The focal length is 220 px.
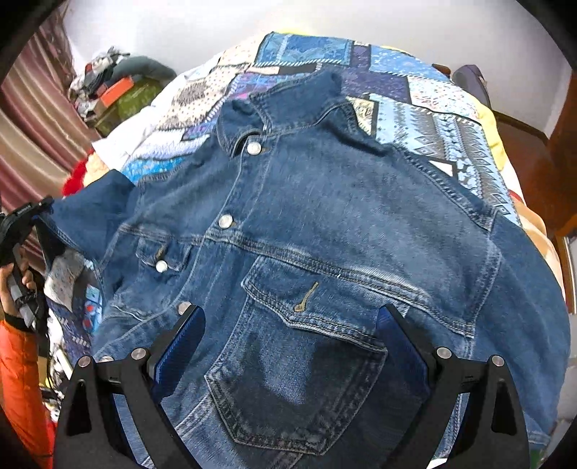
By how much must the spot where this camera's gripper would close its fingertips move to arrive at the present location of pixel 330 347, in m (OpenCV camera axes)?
(0.027, 0.038, 0.016)

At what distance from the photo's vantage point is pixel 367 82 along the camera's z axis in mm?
299

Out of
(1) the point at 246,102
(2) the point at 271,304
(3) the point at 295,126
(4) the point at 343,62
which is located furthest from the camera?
(4) the point at 343,62

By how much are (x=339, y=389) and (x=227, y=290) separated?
0.422 feet

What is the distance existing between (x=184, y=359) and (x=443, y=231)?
0.598ft

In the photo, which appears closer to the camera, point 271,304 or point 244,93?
point 271,304

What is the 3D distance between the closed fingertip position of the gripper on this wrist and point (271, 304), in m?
0.053

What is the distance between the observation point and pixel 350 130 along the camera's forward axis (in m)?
0.207

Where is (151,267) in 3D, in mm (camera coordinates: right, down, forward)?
(-191, 33, 262)

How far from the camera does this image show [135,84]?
0.937m

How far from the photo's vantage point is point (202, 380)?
0.147 meters

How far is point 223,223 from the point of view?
0.784 feet

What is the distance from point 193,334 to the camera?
0.095 m

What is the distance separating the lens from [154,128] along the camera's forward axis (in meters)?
0.490

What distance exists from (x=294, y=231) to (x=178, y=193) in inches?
8.24

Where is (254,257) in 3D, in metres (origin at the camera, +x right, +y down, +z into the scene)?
(-0.033, 0.013, 0.205)

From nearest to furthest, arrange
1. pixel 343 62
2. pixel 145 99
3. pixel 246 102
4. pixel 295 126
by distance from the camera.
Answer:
pixel 295 126 < pixel 246 102 < pixel 343 62 < pixel 145 99

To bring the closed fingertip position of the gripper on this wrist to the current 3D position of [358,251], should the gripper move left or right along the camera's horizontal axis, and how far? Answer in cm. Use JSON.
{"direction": "right", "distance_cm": 5.2}

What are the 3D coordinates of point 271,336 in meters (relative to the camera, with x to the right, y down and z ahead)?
(-0.015, 0.074, 0.166)

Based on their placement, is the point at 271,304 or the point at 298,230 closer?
the point at 271,304

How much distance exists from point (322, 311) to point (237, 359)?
81 millimetres

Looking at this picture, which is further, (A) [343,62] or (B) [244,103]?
(A) [343,62]

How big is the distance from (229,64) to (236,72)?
0.062 meters

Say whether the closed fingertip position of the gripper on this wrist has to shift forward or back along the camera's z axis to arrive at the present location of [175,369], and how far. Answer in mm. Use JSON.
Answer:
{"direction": "back", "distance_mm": 56}

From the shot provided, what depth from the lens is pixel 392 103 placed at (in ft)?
0.819

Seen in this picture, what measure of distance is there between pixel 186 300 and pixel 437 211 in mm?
242

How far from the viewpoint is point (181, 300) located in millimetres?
206
